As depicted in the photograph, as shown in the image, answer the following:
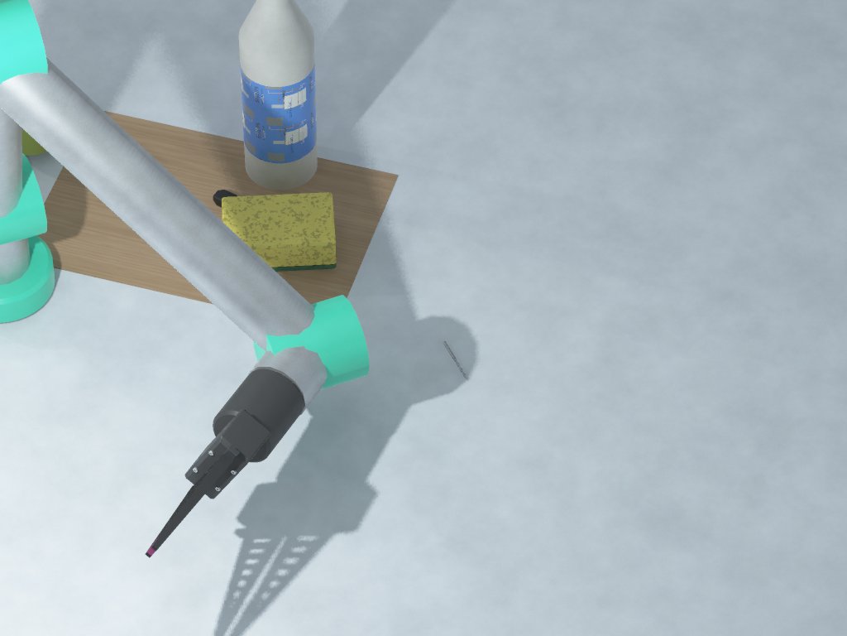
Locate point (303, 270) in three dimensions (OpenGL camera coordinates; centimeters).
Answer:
(-12.3, 4.9, -328.7)

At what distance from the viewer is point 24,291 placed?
321.8 centimetres

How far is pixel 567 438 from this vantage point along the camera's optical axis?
314.4 centimetres

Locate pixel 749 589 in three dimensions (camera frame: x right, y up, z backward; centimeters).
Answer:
(30.6, -25.4, -302.4)

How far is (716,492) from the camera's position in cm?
310.0

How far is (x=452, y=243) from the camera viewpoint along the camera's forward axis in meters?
3.315

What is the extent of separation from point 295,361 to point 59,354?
0.304 meters

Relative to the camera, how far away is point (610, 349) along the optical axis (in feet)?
10.567

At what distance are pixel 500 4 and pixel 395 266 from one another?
408 mm

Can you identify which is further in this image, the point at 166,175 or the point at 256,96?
the point at 256,96

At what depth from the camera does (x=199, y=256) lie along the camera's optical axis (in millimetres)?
3001

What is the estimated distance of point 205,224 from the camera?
3.001 m

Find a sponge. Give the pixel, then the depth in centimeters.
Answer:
[285, 228], 327.2 centimeters

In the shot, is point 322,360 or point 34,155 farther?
point 34,155

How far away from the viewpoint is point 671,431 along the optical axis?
10.337 feet

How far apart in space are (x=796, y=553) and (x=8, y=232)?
826mm

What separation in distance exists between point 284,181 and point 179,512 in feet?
1.844
